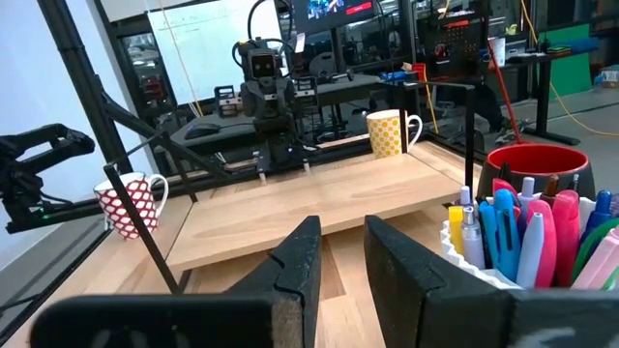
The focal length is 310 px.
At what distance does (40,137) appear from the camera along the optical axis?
723mm

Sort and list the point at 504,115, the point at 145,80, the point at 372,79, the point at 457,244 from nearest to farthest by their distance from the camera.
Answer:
the point at 457,244 < the point at 372,79 < the point at 145,80 < the point at 504,115

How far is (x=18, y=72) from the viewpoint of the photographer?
7.424ft

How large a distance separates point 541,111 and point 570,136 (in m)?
0.344

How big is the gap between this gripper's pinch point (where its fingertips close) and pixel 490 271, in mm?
132

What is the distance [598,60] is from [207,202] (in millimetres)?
4637

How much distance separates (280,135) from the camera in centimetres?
73.8

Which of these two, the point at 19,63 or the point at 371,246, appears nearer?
the point at 371,246

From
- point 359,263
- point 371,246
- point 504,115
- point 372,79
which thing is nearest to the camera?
point 371,246

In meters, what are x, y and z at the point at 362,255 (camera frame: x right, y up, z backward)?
(0.061, -0.102, -0.403)

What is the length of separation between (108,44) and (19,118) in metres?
1.150

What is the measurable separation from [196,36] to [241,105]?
242.8cm

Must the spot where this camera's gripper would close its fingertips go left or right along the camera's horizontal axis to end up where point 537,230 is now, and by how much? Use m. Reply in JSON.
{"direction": "right", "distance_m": 0.104}

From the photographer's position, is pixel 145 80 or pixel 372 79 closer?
pixel 372 79

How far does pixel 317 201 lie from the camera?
47.0cm

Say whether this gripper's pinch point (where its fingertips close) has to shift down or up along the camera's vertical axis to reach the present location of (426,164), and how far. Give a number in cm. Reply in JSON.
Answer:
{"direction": "up", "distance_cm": 3.7}

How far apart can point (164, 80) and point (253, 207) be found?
2786 mm

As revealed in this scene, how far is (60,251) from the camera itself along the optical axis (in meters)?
2.549

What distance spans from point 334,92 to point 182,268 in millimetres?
785

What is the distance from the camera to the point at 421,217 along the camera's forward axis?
1.516 feet

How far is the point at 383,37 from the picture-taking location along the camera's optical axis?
3.039 meters

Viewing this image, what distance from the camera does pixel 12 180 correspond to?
694 mm

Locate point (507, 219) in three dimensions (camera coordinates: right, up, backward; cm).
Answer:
(10.7, -2.4, -17.3)

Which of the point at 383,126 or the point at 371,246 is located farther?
the point at 383,126

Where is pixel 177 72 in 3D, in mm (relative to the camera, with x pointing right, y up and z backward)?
(-1175, 892, -2684)

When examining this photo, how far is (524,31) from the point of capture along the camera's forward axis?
9.317 ft

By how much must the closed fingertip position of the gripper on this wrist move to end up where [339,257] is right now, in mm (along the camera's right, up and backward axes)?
(23, -87, -298)
